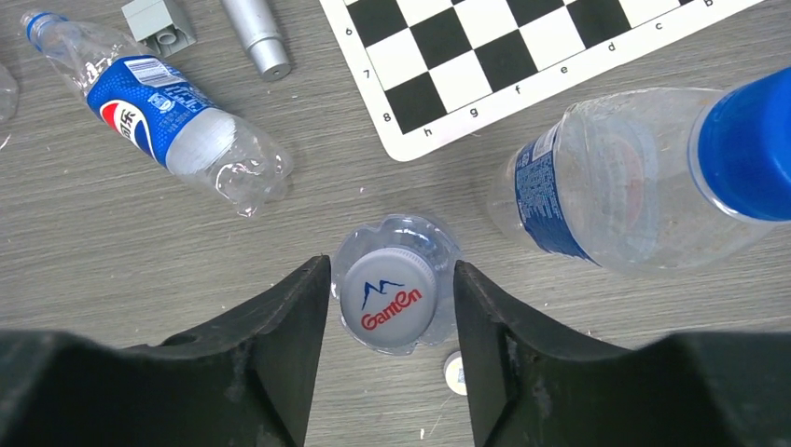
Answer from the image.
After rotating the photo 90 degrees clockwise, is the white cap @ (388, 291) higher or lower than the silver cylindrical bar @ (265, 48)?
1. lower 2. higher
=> 1. lower
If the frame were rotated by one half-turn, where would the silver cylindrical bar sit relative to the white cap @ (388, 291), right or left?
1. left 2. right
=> 2. right
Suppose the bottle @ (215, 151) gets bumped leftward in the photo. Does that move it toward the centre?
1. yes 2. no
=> 2. no
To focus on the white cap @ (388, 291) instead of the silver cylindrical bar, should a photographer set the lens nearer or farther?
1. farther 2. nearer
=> 2. nearer
